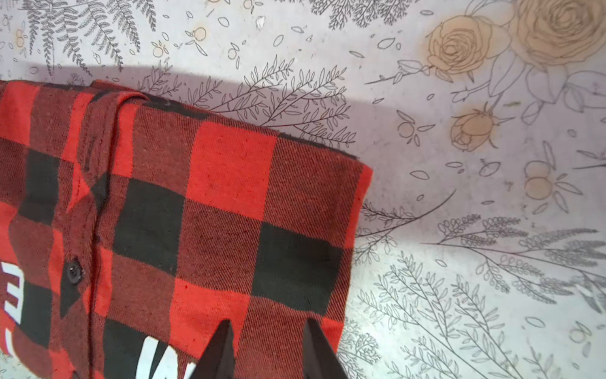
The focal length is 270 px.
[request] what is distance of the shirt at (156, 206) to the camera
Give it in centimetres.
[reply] Maybe 13.8 cm.
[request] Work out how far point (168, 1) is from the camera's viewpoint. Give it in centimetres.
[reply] Around 16.9 cm.
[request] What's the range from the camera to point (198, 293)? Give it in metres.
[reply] I'd estimate 0.137 m.
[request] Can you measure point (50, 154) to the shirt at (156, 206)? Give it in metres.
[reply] Approximately 0.085 m.
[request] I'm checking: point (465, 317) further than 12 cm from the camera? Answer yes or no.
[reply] yes
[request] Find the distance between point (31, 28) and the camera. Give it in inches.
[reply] Looks like 7.5 in.
